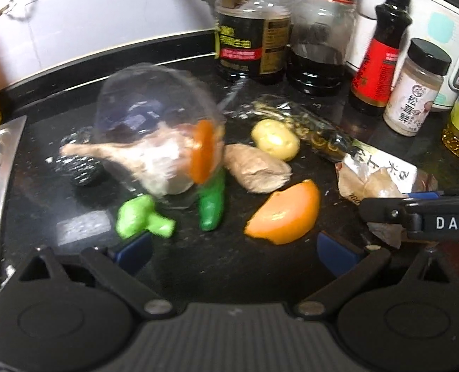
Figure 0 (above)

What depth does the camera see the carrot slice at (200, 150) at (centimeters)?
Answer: 17.2 centimeters.
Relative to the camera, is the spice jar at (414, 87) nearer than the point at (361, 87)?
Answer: Yes.
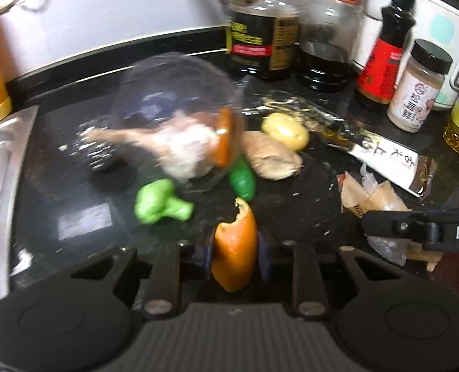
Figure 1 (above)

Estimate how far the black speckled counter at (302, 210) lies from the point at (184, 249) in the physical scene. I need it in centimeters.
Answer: 13.7 centimeters.
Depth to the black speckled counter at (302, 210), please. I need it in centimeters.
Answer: 21.3 centimeters.
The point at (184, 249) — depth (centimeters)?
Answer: 10.2 centimeters.
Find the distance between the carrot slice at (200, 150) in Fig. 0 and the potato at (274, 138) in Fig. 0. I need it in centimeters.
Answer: 8.1 centimeters.
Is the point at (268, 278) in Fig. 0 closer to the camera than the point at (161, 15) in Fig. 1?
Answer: Yes.
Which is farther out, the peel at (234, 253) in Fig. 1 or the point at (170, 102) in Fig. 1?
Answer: The point at (170, 102) in Fig. 1.
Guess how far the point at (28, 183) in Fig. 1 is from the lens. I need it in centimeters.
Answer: 21.9 centimeters.
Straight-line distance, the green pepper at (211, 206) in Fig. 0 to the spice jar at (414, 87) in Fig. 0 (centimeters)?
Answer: 26.3 centimeters.
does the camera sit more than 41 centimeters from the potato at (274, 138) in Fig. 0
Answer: No.
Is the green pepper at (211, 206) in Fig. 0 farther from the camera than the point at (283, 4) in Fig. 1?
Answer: No.
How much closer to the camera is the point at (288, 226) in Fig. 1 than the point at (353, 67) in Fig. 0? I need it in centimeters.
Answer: 11.6 centimeters.
